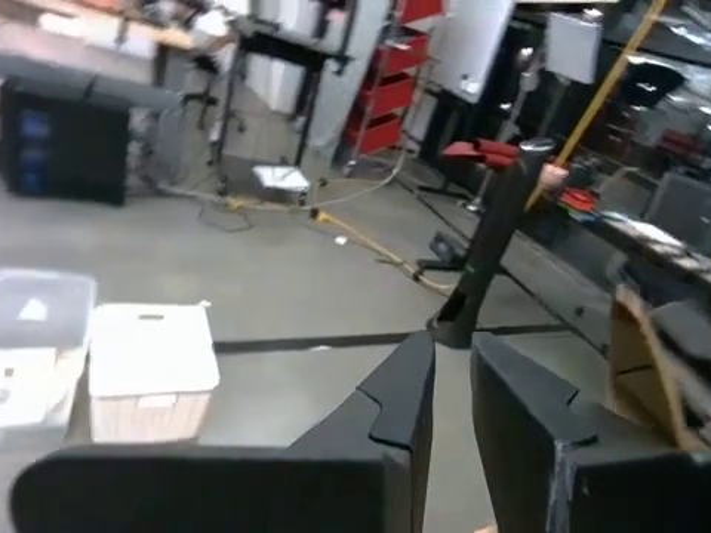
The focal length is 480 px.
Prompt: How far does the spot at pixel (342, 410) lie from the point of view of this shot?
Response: about 7 cm

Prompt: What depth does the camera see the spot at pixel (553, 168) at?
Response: about 215 cm

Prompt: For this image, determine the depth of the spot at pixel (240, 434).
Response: about 148 cm

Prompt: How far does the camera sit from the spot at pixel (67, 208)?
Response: about 234 cm

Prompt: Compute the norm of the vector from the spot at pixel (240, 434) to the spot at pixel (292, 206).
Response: about 192 cm

